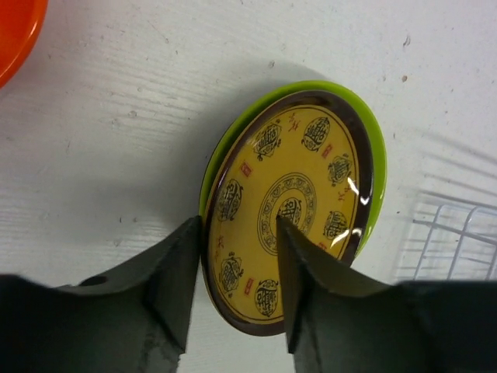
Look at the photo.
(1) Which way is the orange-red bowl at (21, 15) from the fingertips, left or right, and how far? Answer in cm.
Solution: left: 6.4
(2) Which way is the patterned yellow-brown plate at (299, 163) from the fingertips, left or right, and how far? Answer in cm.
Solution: right: 3.7
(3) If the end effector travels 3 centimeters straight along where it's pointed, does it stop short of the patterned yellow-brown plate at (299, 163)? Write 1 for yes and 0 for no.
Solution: 1
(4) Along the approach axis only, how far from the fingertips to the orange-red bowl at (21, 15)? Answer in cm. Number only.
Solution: 2.3
